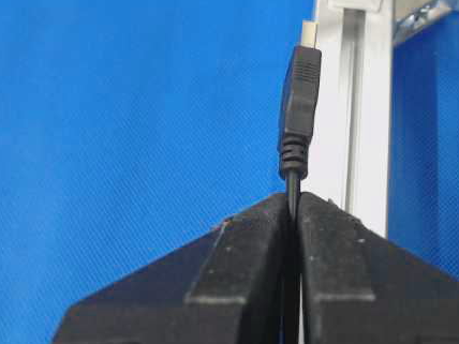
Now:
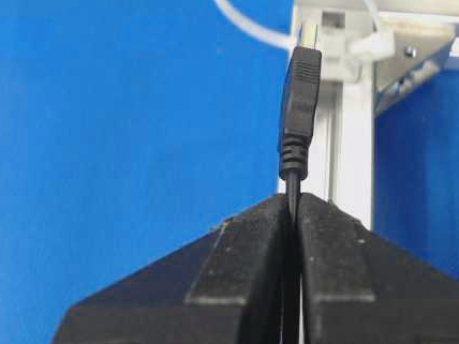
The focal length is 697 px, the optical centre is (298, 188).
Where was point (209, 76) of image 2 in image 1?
[243, 11]
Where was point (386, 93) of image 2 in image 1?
[403, 26]
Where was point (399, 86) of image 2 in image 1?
[414, 21]
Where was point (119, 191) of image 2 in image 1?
[161, 107]
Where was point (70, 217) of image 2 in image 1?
[117, 127]
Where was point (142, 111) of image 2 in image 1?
[182, 40]
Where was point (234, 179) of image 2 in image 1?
[264, 100]
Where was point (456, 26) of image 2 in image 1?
out of view
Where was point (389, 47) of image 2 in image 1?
out of view
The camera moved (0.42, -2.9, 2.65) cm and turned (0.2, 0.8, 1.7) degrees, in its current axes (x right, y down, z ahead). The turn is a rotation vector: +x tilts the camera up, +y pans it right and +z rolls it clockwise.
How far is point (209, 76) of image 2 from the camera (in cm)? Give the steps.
In image 1: (243, 11)
Lens distortion: small
Without the rotation = (243, 11) rotated by (-0.2, -0.8, -1.7) degrees = (228, 15)
Shift in y = 15 − 76 = -61 px
Pixels from centre = 15 − 188 = -173 px
Depth = (focal length × move down − pixels from centre × move ahead) ÷ shift = (697 × (-2.9) − (-173) × 2.65) ÷ (-61) = (-2021.3 − (-458.45)) ÷ (-61) = -1562.85 ÷ (-61) = 25.6 cm
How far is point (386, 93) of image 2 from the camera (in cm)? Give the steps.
In image 1: (403, 26)
Lens distortion: small
Without the rotation = (403, 26) rotated by (-0.2, -0.8, -1.7) degrees = (388, 26)
Shift in y = 26 − 93 = -67 px
Pixels from centre = 26 − 188 = -162 px
Depth = (focal length × move down − pixels from centre × move ahead) ÷ shift = (697 × (-2.9) − (-162) × 2.65) ÷ (-67) = (-2021.3 − (-429.3)) ÷ (-67) = -1592 ÷ (-67) = 23.8 cm
